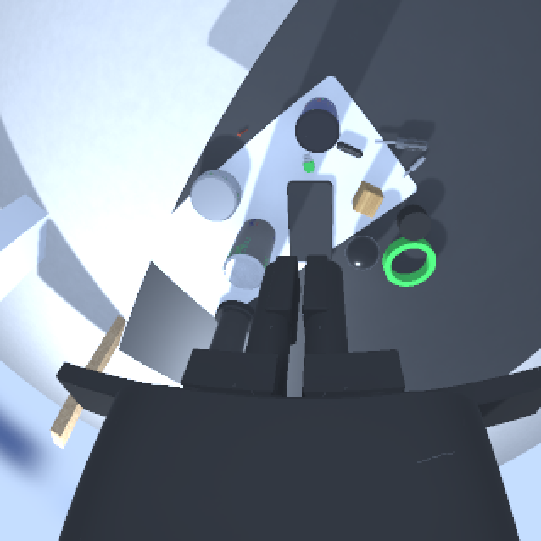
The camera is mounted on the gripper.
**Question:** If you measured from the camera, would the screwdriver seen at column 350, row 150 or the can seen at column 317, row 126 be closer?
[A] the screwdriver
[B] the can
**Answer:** B

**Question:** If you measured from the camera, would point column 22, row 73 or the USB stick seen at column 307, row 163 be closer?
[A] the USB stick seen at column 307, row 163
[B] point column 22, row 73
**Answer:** A

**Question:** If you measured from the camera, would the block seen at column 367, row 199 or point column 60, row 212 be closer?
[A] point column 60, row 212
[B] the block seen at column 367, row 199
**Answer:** B

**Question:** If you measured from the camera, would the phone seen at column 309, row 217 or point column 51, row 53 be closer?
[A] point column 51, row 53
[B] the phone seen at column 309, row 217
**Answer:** B

